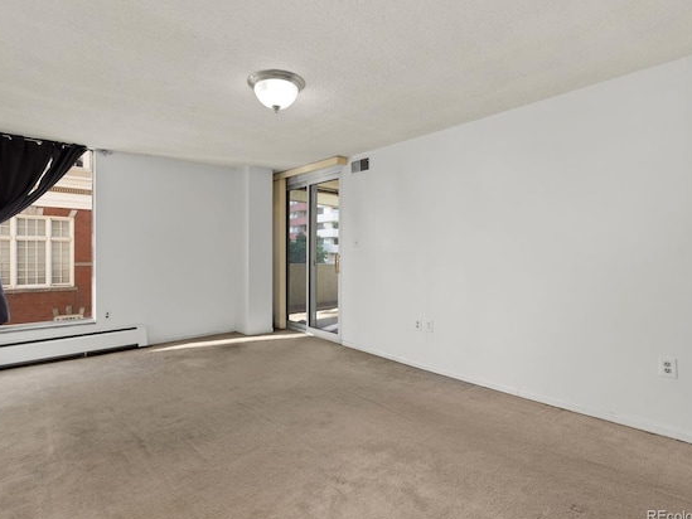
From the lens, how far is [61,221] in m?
6.82

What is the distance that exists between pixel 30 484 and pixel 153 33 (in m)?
2.51

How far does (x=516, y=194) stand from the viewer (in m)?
3.52

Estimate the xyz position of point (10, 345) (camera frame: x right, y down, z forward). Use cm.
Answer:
(-354, 91, 404)

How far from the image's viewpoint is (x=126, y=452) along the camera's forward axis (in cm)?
237

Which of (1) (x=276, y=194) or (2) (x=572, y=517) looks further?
(1) (x=276, y=194)

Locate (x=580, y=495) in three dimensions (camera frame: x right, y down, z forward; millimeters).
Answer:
(1173, 1187, 2080)

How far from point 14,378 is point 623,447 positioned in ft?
16.6

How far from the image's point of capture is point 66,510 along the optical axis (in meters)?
1.82

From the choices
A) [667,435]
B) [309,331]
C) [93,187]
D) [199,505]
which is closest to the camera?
[199,505]

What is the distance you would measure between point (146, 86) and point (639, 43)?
321 cm

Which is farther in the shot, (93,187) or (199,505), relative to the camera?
(93,187)

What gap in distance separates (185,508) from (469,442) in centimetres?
173

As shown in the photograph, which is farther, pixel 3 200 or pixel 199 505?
pixel 3 200

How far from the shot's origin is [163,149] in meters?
4.70

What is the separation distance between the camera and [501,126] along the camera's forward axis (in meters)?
3.62

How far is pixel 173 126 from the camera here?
381 centimetres

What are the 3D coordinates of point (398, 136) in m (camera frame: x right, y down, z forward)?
(0.55, -1.30, 4.27)

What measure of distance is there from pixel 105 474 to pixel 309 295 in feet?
12.7

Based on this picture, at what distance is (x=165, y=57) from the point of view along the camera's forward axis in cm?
242

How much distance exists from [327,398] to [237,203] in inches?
144

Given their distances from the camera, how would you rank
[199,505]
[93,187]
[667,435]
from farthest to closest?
[93,187] > [667,435] > [199,505]

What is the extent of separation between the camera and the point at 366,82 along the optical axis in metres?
2.87
